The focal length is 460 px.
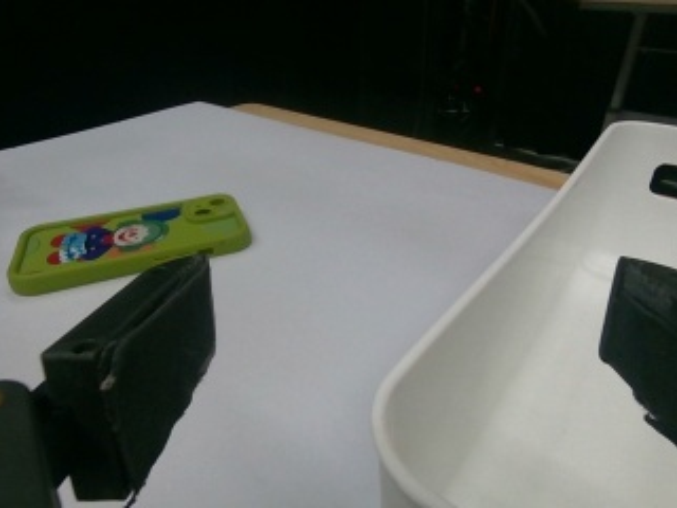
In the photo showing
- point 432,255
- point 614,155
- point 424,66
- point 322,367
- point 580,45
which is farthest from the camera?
point 580,45

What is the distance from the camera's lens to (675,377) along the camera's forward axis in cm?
7.1

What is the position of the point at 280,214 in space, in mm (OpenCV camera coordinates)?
(-47, -32, 380)

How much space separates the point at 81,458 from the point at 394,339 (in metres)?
0.200

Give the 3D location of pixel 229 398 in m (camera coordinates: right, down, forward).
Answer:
(-0.052, 0.069, 0.222)

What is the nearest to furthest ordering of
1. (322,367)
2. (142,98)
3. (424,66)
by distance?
(322,367) < (142,98) < (424,66)

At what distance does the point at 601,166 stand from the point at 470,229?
11.8 cm

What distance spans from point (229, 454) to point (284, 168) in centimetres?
31.9

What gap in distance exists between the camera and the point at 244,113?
2.080 feet

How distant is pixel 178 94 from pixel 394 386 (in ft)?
4.676

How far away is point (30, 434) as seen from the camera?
54 millimetres

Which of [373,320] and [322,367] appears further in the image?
[373,320]

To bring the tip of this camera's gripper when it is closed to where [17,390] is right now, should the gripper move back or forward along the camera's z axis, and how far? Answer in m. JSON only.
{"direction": "back", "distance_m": 0.050}

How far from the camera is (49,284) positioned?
29.5cm

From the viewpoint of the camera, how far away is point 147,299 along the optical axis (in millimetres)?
75

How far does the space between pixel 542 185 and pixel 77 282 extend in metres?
0.411

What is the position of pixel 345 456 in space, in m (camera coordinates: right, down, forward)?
(0.003, 0.085, 0.194)

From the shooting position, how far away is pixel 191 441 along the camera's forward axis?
20.3cm

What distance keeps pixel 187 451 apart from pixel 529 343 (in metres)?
0.171

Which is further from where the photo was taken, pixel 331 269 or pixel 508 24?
pixel 508 24

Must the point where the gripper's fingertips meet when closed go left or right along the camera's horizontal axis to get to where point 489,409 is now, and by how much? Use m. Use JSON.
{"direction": "right", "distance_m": 0.053}

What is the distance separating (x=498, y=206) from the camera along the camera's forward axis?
1.259 ft

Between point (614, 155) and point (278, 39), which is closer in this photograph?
point (614, 155)

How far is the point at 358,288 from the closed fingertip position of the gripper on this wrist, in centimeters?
18.1

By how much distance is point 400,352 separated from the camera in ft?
0.801

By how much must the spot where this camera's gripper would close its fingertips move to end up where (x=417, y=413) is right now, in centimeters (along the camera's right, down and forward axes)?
(0.7, 3.6, 0.9)

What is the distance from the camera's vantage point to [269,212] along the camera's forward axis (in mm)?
383
